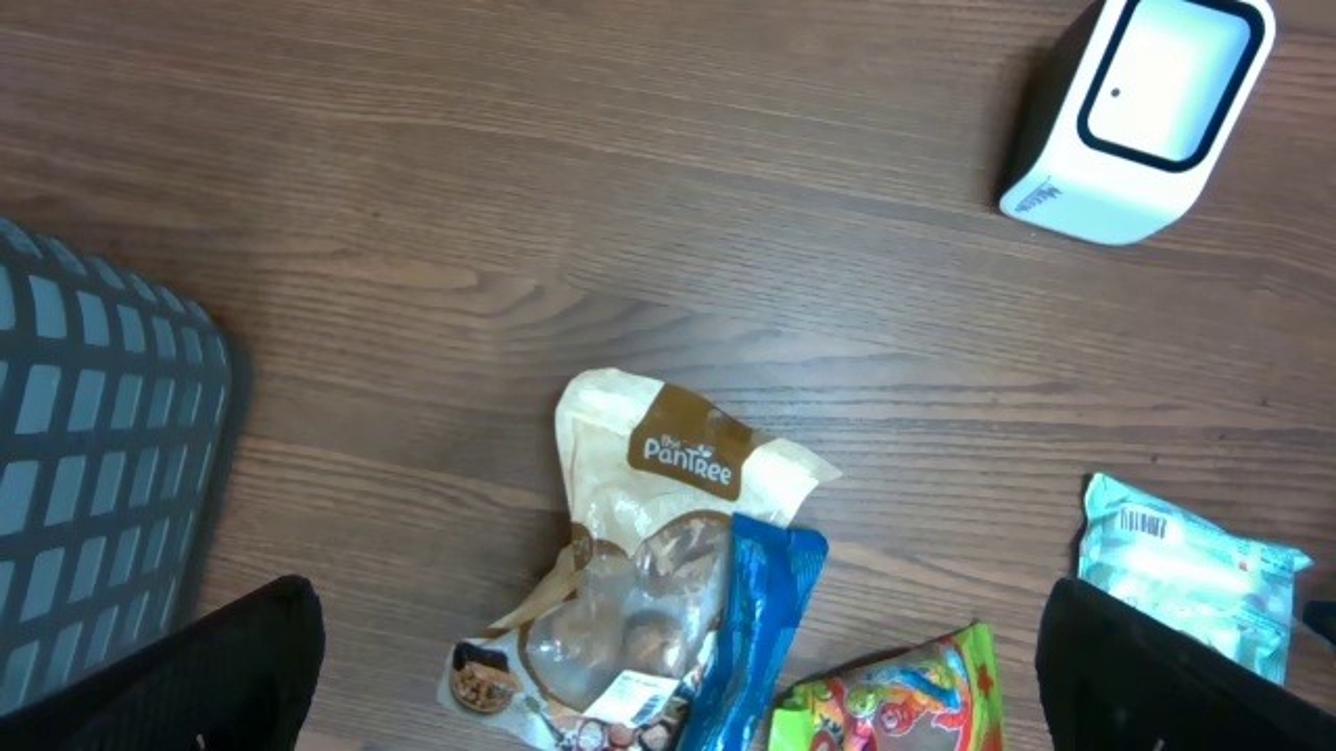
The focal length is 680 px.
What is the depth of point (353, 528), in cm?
40.3
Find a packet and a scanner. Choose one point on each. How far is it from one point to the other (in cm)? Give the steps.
Packet: at (1180, 562), depth ≈ 39.2 cm
Scanner: at (1138, 105), depth ≈ 35.7 cm
Offset across the image ≈ 25.8 cm
Depth offset = 39.2 − 35.7 = 3.5 cm
Distance = √(offset across the image² + depth offset²) = √(25.8² + 3.5²) = 26.0 cm
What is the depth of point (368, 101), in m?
0.421
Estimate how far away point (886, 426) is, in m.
0.414
